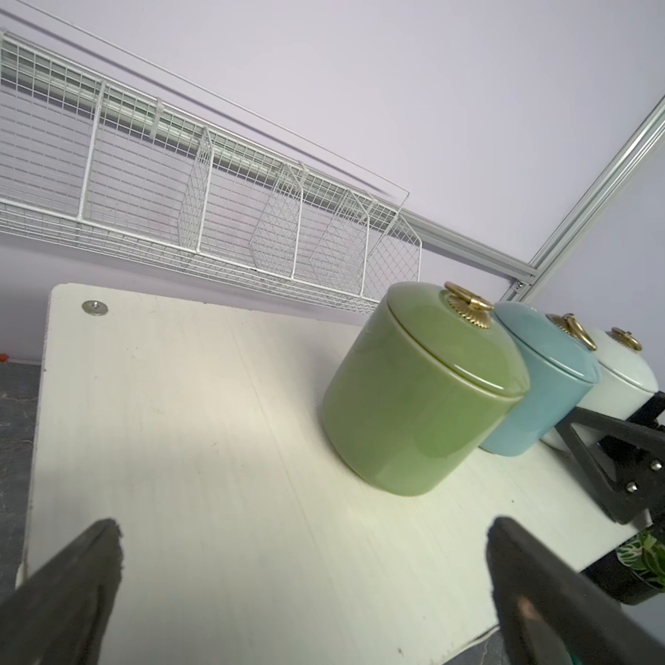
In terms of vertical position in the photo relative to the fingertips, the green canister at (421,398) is further up.
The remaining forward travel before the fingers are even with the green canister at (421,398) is 0.068 meters.
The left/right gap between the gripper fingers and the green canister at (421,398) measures 0.054 meters to the right.
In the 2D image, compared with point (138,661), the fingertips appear higher.
